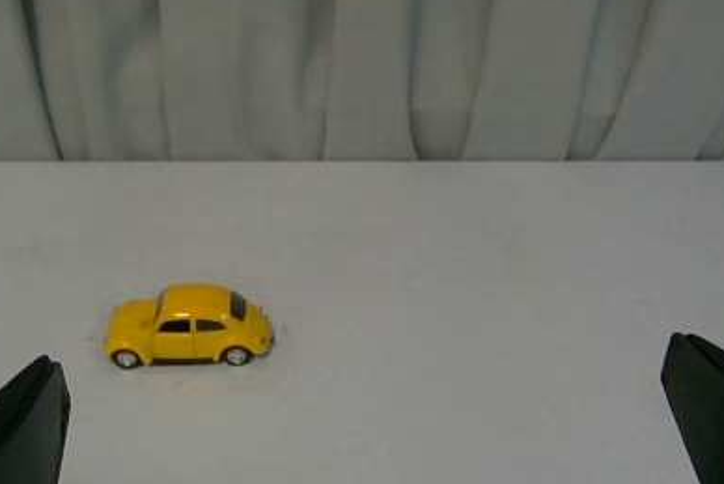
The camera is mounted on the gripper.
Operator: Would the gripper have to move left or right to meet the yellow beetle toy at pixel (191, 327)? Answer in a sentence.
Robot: The yellow beetle toy at pixel (191, 327) is positioned to the gripper's left.
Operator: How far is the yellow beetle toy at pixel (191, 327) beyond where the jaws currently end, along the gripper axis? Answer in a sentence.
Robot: Looking down the gripper's axis, the fingertips are behind the yellow beetle toy at pixel (191, 327) by 25.8 cm.
